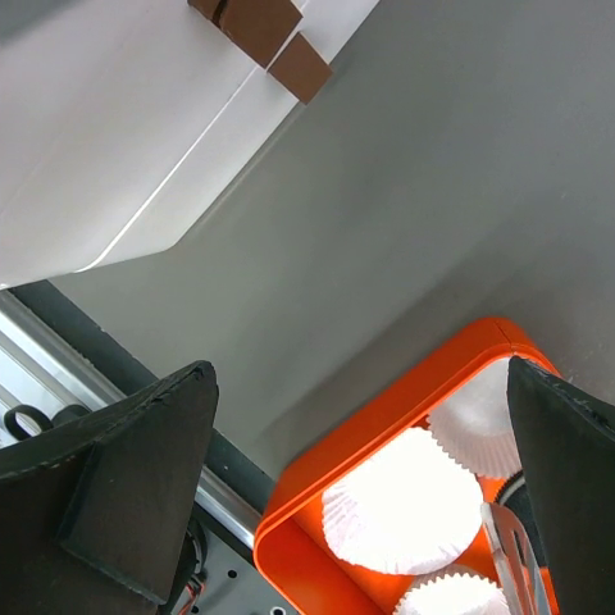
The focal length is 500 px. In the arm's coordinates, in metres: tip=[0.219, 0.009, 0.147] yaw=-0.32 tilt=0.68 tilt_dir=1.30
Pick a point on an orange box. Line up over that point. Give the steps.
Orange box: pixel (319, 583)
Going straight down, the gripper lands at: (373, 296)
Error right in the image ~ -0.031 m
Error up in the image ~ -0.167 m
Image right, in the arm's axes = (cos(yaw), sin(yaw)) = (cos(-0.32), sin(-0.32)) = (0.949, -0.315)
Image up, in the arm's axes = (-sin(yaw), cos(yaw)) = (0.315, 0.949)
Move = error right * image right + error up * image up = -0.031 * (0.949, -0.315) + (-0.167) * (0.315, 0.949) = (-0.082, -0.149) m
Goal = tip + move = (0.219, 0.009) + (-0.082, -0.149) = (0.137, -0.140) m
Length of the move = sqrt((-0.082)**2 + (-0.149)**2) = 0.170 m
Lined up to begin with (within 0.02 m)? 0.170 >= 0.02, so no
